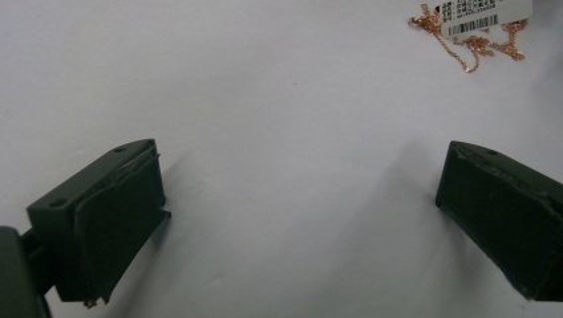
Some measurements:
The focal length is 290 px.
**Question:** Camera distance of point <203, 236>?
**Answer:** 8.8 centimeters

**Question:** Give the depth of point <209, 162> relative to the camera.
**Answer:** 9.8 centimeters

**Question:** How much distance lies between point <480, 284> and point <203, 236>, point to point?
**Answer:** 8.4 centimeters

**Question:** Is point <219, 92> nearer than 5 centimeters to the camera or not?
**Answer:** No

**Question:** So how far away from us is point <138, 195> in this picture?
**Answer:** 7.0 centimeters

**Question:** Is the gap between the camera and point <553, 147> smaller than 20 centimeters?
**Answer:** Yes

